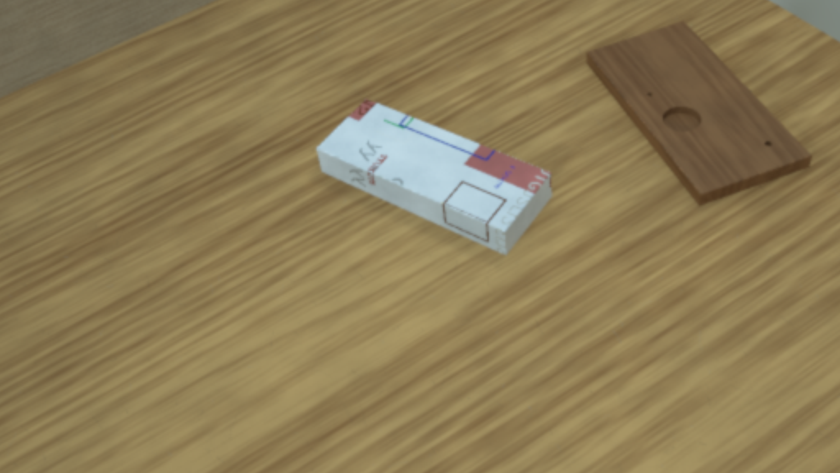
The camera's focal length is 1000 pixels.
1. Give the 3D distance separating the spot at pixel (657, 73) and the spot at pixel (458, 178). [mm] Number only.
204
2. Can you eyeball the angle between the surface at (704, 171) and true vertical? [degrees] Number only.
90
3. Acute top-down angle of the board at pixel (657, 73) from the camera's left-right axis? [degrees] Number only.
70
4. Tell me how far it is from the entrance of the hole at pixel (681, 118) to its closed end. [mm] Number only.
7
